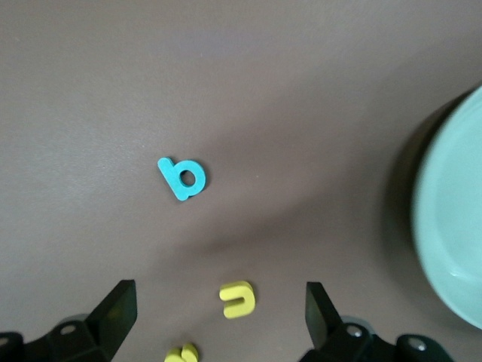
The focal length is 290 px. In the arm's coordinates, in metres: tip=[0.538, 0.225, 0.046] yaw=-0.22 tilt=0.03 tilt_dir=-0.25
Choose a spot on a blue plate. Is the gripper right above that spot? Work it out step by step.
Blue plate: at (447, 191)
Where the gripper would land: (225, 255)
Gap right in the picture ≈ 0.164 m
Gap up in the picture ≈ 0.045 m
Picture right, in the arm's axes = (cos(yaw), sin(yaw)) = (cos(-0.22), sin(-0.22)) = (0.976, -0.218)
Picture up, in the arm's axes = (-sin(yaw), cos(yaw)) = (0.218, 0.976)
Move = gap right × picture right + gap up × picture up = 0.164 × (0.976, -0.218) + 0.045 × (0.218, 0.976) = (0.170, 0.008) m
New position = tip + move = (0.538, 0.225) + (0.170, 0.008) = (0.708, 0.233) m
Length of the move = √(0.170² + 0.008²) = 0.170 m
Lined up (within 0.02 m)? 0.170 ≥ 0.02, so no
